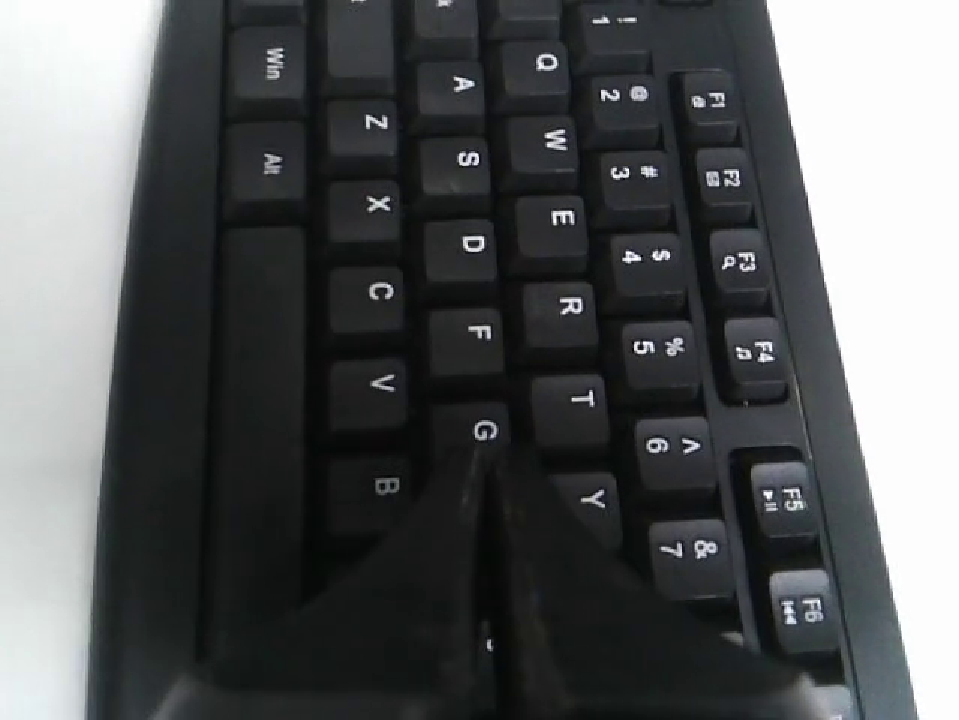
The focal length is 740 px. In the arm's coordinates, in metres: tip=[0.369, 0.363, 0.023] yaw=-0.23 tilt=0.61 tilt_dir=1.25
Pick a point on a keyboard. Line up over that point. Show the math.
Keyboard: at (435, 225)
Where the gripper would land: (480, 535)
Error right in the image ≈ -0.010 m
Error up in the image ≈ 0.060 m
Image right, in the arm's axes = (cos(yaw), sin(yaw)) = (cos(-0.23), sin(-0.23)) = (0.974, -0.228)
Image up, in the arm's axes = (-sin(yaw), cos(yaw)) = (0.228, 0.974)
Move = error right × image right + error up × image up = -0.010 × (0.974, -0.228) + 0.060 × (0.228, 0.974) = (0.004, 0.061) m
Target = tip + move = (0.369, 0.363) + (0.004, 0.061) = (0.373, 0.424) m
Distance to move = √(0.004² + 0.061²) = 0.061 m
Lined up before moving (within 0.02 m)? 0.061 ≥ 0.02, so no
